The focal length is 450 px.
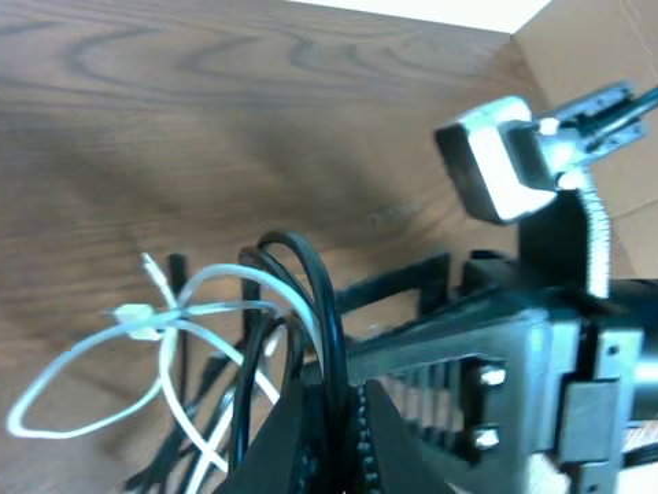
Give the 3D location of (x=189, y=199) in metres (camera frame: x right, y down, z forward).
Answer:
(-0.124, -0.042, 0.402)

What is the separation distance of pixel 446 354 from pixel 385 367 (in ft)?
0.059

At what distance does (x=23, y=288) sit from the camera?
0.315 meters

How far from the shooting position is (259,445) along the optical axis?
6.6cm

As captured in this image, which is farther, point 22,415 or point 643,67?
point 643,67

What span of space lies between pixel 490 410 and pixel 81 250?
32.2 cm

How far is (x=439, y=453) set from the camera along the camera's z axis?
0.458 feet

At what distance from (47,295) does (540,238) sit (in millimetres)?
323

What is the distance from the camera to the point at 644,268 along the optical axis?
0.768 meters

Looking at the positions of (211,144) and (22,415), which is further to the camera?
(211,144)

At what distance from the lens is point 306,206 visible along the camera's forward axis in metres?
0.464

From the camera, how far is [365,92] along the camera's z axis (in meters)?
0.577

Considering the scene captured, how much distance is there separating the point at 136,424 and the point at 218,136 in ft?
0.874

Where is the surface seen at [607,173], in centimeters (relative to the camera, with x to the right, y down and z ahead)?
(50.2, -13.2, 78.5)

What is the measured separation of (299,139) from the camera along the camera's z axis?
491mm

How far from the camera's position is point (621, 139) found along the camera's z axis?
0.142m

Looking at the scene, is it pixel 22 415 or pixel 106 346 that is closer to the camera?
pixel 22 415
